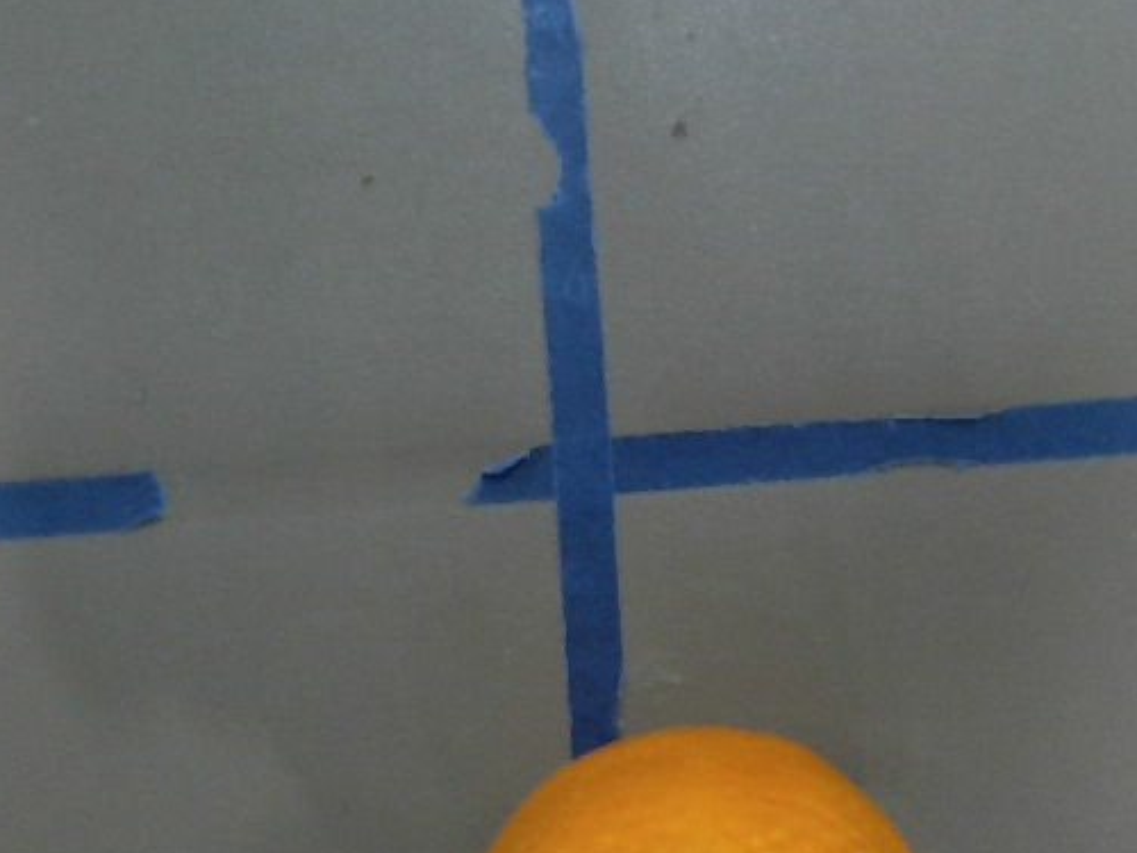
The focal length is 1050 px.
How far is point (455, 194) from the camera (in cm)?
18.1
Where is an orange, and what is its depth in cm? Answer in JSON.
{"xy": [701, 820], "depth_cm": 13.6}
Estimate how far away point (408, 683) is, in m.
0.177
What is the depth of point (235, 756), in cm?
17.7
